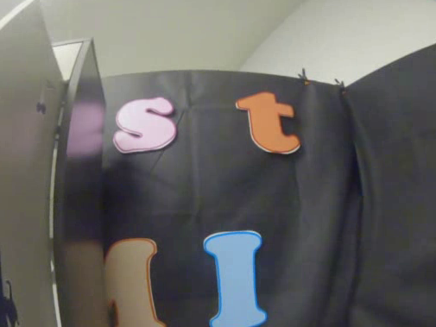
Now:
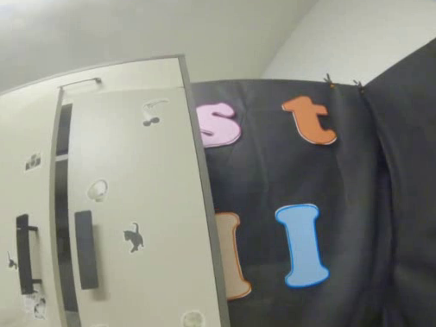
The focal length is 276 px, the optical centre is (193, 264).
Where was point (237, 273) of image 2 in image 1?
[149, 312]
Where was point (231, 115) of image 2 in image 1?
[169, 112]
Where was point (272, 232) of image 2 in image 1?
[198, 264]
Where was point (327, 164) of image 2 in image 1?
[283, 178]
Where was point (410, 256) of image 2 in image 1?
[374, 299]
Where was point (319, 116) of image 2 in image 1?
[282, 118]
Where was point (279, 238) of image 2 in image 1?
[206, 272]
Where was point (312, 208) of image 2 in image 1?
[254, 236]
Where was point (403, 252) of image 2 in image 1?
[366, 292]
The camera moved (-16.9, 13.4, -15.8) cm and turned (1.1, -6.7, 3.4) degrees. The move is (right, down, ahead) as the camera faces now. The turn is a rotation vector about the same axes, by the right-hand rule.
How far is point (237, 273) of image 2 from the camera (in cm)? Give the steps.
Same point in image 1: (149, 312)
Lens distortion: too large to triangulate
Depth ≈ 90.1 cm
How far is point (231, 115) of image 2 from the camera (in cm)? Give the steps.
Same point in image 1: (169, 112)
Lens distortion: too large to triangulate
Depth ≈ 93.3 cm
